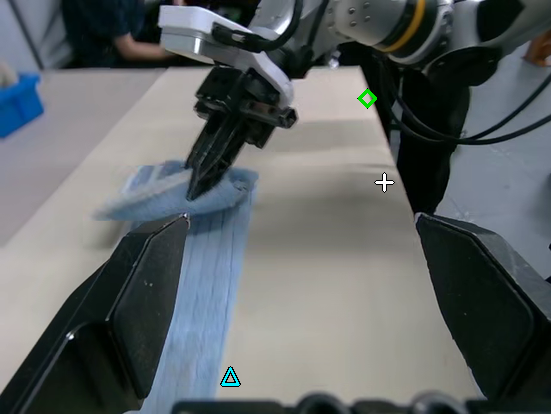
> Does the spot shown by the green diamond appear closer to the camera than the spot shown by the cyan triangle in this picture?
no
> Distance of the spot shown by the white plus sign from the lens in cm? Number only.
35.5
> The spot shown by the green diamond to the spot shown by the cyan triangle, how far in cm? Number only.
44.9
